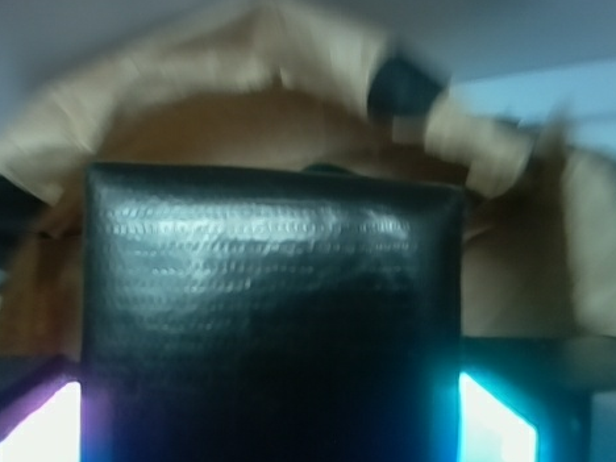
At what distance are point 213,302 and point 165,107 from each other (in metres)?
0.099

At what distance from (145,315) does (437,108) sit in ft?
0.261

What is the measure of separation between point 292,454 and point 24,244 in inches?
4.57

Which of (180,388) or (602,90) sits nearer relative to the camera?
(180,388)

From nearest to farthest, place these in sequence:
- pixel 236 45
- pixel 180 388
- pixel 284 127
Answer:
pixel 180 388 < pixel 236 45 < pixel 284 127

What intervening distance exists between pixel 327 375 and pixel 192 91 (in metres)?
0.102

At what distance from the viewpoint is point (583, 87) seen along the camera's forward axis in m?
0.203

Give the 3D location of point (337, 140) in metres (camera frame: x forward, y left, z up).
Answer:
(0.201, -0.014, 0.041)

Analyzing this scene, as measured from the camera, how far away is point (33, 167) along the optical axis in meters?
0.123

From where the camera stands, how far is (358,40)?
0.111 m

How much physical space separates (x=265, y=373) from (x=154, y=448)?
21 mm

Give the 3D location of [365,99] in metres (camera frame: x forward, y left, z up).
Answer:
(0.109, -0.014, 0.032)

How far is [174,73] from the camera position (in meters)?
0.127

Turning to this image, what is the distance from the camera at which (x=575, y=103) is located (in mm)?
204

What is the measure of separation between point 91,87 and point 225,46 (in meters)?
0.043

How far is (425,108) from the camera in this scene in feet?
0.342

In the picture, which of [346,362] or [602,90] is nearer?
[346,362]

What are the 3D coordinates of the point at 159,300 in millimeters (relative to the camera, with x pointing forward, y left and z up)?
(65, 23, -11)

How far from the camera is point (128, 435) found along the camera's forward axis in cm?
6.4

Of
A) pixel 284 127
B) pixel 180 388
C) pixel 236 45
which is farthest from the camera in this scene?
pixel 284 127

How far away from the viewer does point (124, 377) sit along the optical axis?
6.4 cm

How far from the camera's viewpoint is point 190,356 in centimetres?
6.5

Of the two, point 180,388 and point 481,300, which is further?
point 481,300
